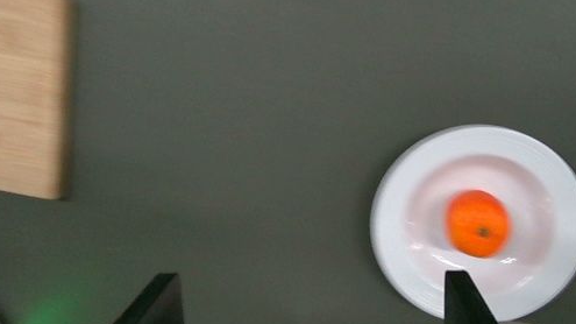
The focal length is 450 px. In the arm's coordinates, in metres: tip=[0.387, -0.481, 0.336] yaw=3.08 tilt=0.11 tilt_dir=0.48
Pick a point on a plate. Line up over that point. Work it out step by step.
Plate: pixel (500, 161)
Where the gripper would land: (363, 142)
Error right in the image ~ 0.146 m
Error up in the image ~ -0.019 m
Image right, in the arm's axes = (cos(yaw), sin(yaw)) = (cos(3.08), sin(3.08)) = (-0.998, 0.062)
Image up, in the arm's axes = (-sin(yaw), cos(yaw)) = (-0.062, -0.998)
Move = error right * image right + error up * image up = 0.146 * (-0.998, 0.062) + (-0.019) * (-0.062, -0.998) = (-0.145, 0.028) m
Goal = tip + move = (0.387, -0.481) + (-0.145, 0.028) = (0.242, -0.453) m
Distance to move = sqrt((-0.145)**2 + 0.028**2) = 0.148 m
Lined up already (within 0.02 m)? 0.148 >= 0.02, so no
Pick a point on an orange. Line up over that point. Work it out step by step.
Orange: pixel (477, 224)
Where the gripper would land: (363, 142)
Error right in the image ~ 0.119 m
Error up in the image ~ -0.082 m
Image right, in the arm's axes = (cos(yaw), sin(yaw)) = (cos(3.08), sin(3.08)) = (-0.998, 0.062)
Image up, in the arm's axes = (-sin(yaw), cos(yaw)) = (-0.062, -0.998)
Move = error right * image right + error up * image up = 0.119 * (-0.998, 0.062) + (-0.082) * (-0.062, -0.998) = (-0.114, 0.089) m
Goal = tip + move = (0.387, -0.481) + (-0.114, 0.089) = (0.273, -0.392) m
Distance to move = sqrt((-0.114)**2 + 0.089**2) = 0.145 m
Lined up already (within 0.02 m)? 0.145 >= 0.02, so no
